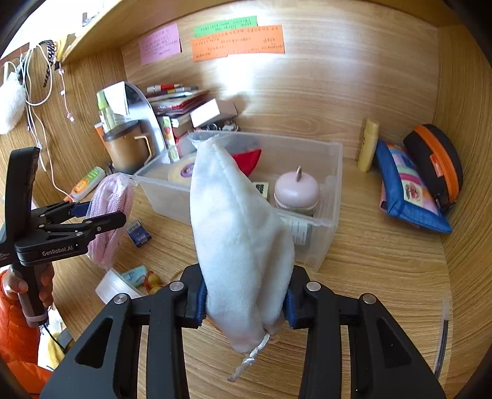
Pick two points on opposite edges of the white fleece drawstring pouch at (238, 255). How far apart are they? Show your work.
Physical span ≈ 4.6 cm
Edges: (198, 263), (294, 246)
Span in the image = √((294 − 198)² + (263 − 246)²) = 97 px
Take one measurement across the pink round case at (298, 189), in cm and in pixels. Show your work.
Physical span ≈ 6.0 cm
Edges: (275, 184), (320, 194)
Span in the image = √((320 − 275)² + (194 − 184)²) = 46 px
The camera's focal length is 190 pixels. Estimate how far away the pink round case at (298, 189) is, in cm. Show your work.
Distance from the camera = focal length × physical span ÷ span in the image = 190 × 6.0 ÷ 46 = 24.8 cm
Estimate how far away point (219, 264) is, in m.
0.08
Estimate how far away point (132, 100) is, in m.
0.31
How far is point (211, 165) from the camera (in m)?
0.09
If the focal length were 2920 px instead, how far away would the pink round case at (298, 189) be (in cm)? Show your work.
Distance from the camera = focal length × physical span ÷ span in the image = 2920 × 6.0 ÷ 46 = 380.9 cm
